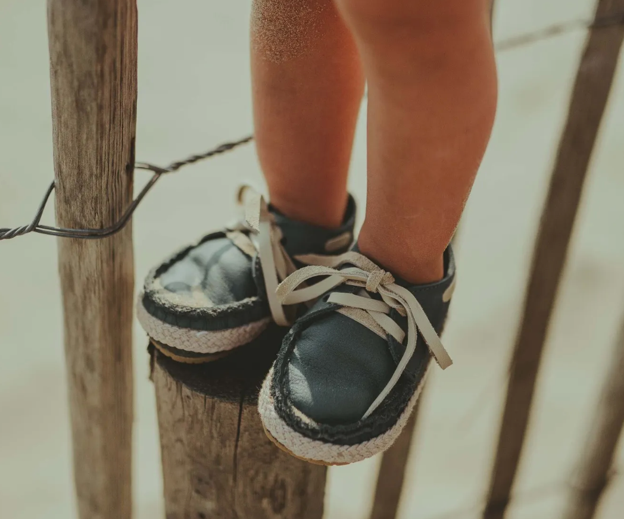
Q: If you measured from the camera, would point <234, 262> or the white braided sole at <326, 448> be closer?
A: the white braided sole at <326, 448>
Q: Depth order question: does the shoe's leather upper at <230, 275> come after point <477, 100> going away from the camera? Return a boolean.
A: true
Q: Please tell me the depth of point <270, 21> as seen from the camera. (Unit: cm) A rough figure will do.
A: 51 cm
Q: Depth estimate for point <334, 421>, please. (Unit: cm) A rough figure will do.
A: 47 cm
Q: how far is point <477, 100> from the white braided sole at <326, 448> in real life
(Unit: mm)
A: 171 mm
